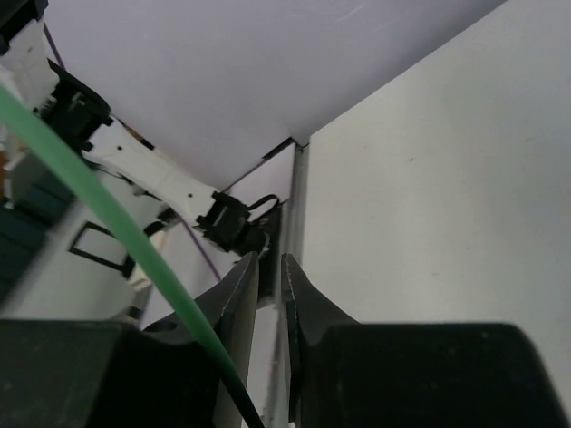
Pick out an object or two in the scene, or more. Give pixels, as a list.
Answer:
- cable [123,228]

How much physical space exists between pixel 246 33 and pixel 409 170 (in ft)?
1.384

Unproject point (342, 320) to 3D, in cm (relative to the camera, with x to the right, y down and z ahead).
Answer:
(1.3, 2.4, 7.8)

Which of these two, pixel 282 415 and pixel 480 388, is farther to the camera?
pixel 282 415

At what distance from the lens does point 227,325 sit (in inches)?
2.97

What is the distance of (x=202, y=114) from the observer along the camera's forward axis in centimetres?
82.6

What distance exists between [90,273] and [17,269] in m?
0.370

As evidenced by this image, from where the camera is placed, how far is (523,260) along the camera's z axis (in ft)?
1.100

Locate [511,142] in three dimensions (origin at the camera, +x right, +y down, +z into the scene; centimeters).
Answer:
(26.9, -8.5, 42.0)

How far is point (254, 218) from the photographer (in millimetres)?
761

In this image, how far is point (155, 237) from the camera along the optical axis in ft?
3.465

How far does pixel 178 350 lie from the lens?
0.141 ft

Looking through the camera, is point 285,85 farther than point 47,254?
No

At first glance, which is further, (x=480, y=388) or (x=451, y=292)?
(x=451, y=292)

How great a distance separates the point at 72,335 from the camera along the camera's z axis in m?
0.033

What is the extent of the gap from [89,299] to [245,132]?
5.978 feet

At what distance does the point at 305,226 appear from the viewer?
0.623 metres

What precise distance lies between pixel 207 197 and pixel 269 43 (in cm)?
34.7
